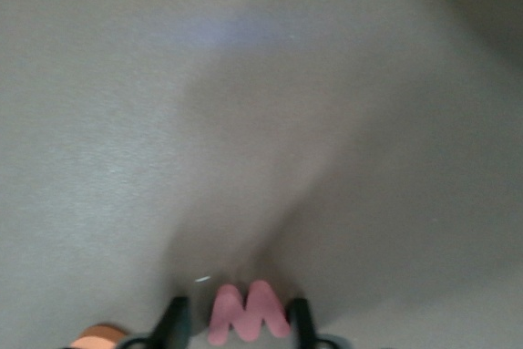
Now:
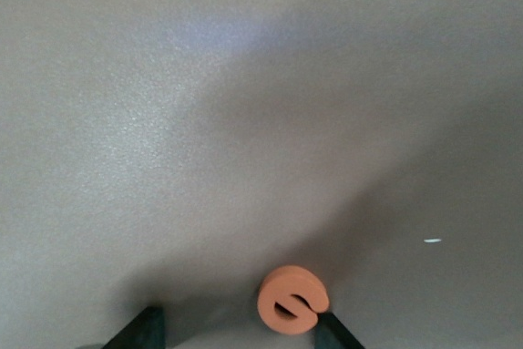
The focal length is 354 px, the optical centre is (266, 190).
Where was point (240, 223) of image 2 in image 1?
[44, 304]
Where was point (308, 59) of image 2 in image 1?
[48, 161]
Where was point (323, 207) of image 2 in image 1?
[105, 276]
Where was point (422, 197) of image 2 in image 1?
[183, 249]
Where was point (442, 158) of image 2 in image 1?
[187, 214]
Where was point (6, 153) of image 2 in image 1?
out of view
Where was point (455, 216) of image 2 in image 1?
[217, 258]
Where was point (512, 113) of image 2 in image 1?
[230, 164]
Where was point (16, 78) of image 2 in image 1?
out of view
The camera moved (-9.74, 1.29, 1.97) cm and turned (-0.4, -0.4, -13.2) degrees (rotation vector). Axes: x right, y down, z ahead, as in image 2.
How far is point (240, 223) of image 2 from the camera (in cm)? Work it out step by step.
Match in image 1: (44, 304)
Lens distortion: small
With the camera's turn undone = (44, 304) rotated by (0.4, 0.4, 13.2) degrees = (28, 248)
Disparity in x = 28 - 240 = -212 px
Pixels from centre = 28 - 266 = -238 px
Depth = (focal length * move right - pixels from centre * move ahead) / disparity = (354 * (-9.74) - (-238) * 1.97) / (-212) = (-3447.96 - (-468.86)) / (-212) = -2979.1 / (-212) = 14.1 cm
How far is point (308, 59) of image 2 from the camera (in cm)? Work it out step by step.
Match in image 1: (48, 161)
Lens distortion: small
With the camera's turn undone = (48, 161) rotated by (0.4, 0.4, 13.2) degrees = (64, 110)
Disparity in x = 64 - 308 = -244 px
Pixels from centre = 64 - 266 = -202 px
Depth = (focal length * move right - pixels from centre * move ahead) / disparity = (354 * (-9.74) - (-202) * 1.97) / (-244) = (-3447.96 - (-397.94)) / (-244) = -3050.02 / (-244) = 12.5 cm
